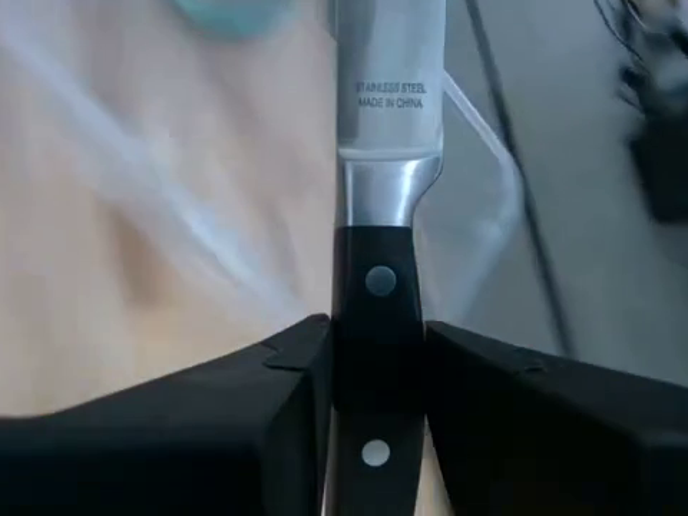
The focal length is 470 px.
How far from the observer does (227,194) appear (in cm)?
36.0

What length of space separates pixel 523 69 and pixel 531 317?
3.811ft

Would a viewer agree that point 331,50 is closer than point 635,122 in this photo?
Yes

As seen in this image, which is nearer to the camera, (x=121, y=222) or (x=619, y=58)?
(x=121, y=222)

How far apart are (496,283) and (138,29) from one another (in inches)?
66.56

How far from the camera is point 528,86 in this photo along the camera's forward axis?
2.182 metres

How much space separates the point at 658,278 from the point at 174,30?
2710 mm

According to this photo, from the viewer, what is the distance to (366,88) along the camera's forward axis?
108 millimetres

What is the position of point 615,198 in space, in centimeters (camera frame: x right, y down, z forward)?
(135.6, -29.8, 235.5)

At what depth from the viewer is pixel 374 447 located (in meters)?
0.101

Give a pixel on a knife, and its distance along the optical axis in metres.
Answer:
(383,215), 0.105 metres

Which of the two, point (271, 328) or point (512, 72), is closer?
point (271, 328)

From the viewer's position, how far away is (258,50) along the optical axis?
1.310 ft

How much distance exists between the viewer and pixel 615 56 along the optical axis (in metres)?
2.625

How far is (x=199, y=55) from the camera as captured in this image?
370mm

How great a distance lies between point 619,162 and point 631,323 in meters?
0.836

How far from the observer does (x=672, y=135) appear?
2.277 meters

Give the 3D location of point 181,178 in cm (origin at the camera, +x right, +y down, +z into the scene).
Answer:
(-12.2, -6.0, 34.3)
